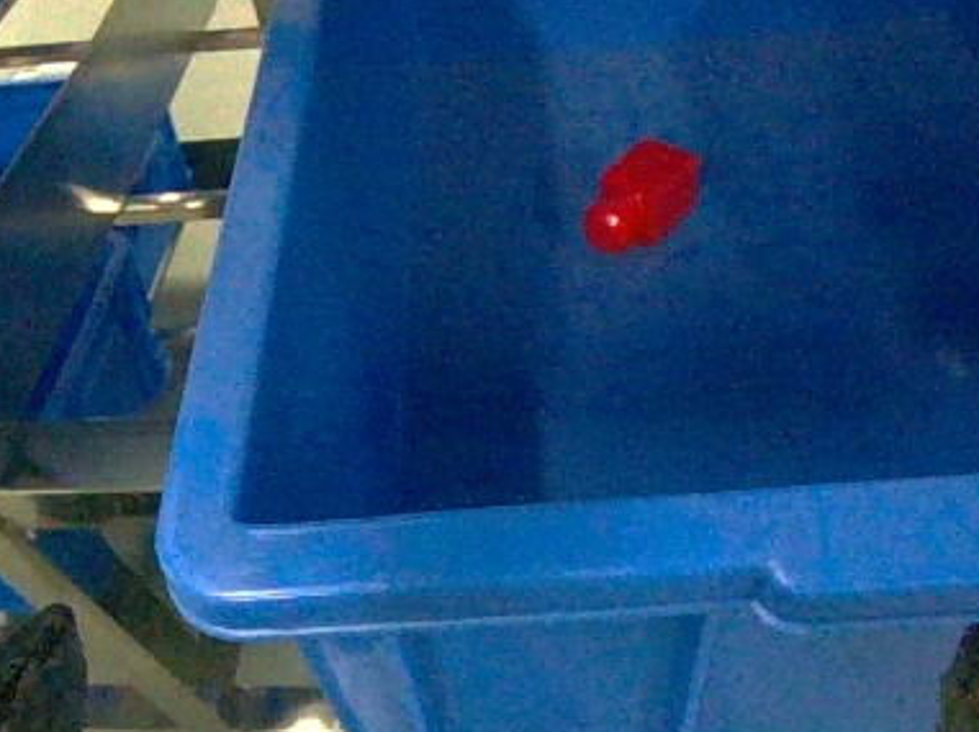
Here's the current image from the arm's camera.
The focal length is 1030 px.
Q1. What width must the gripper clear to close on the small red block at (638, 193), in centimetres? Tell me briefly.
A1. Measured across, the small red block at (638, 193) comes to 4.4 centimetres.

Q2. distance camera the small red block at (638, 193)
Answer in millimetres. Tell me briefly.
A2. Along the camera's viewing axis, the small red block at (638, 193) is 493 millimetres out.

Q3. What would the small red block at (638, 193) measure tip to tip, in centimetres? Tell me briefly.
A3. A ruler laid along the small red block at (638, 193) would read about 6.6 centimetres.

